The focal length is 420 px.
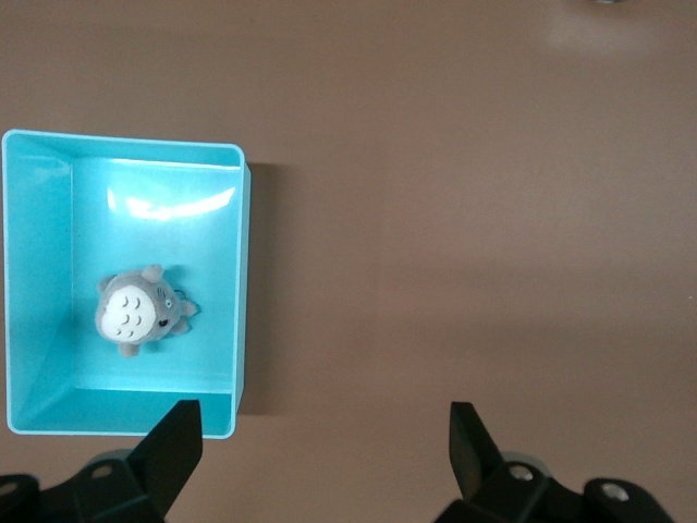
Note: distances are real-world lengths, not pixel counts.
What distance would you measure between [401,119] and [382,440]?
0.436 metres

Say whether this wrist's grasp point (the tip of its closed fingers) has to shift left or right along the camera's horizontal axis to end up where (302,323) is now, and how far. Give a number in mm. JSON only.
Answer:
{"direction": "left", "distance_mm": 56}

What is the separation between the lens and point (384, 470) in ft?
1.941

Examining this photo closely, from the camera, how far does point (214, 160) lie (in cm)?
50.7

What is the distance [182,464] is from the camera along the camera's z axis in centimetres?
13.5

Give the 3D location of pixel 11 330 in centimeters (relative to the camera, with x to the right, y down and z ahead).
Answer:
(-36.2, 6.9, 44.5)

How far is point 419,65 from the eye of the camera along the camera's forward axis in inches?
21.32

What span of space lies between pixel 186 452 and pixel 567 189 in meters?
0.579

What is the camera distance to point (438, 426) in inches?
23.26

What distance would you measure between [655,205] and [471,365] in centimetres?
33.9

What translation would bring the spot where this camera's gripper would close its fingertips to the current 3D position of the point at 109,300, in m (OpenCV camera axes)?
(-0.263, -0.024, 0.308)

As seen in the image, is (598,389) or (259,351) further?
(598,389)

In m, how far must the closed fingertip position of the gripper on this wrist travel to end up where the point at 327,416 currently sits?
0.438

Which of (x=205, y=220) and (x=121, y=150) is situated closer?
(x=121, y=150)

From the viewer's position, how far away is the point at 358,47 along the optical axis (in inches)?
21.02

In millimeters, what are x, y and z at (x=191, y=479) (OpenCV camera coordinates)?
(-220, 292, 573)

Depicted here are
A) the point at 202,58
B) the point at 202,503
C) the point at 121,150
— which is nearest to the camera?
the point at 121,150

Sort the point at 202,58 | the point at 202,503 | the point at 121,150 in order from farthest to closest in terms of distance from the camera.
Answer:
1. the point at 202,503
2. the point at 202,58
3. the point at 121,150

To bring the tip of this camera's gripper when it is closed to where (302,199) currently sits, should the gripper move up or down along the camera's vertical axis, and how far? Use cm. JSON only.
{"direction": "up", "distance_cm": 14.8}

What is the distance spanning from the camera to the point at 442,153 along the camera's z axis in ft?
1.817

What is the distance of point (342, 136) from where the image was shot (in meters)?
0.543

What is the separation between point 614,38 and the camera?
21.89 inches

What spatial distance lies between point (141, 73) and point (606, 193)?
628 millimetres

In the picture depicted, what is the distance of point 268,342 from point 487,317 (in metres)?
0.299

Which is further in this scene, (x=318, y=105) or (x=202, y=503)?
(x=202, y=503)

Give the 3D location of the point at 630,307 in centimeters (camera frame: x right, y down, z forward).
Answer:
(39.5, 5.9, 59.4)

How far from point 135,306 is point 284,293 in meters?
0.177
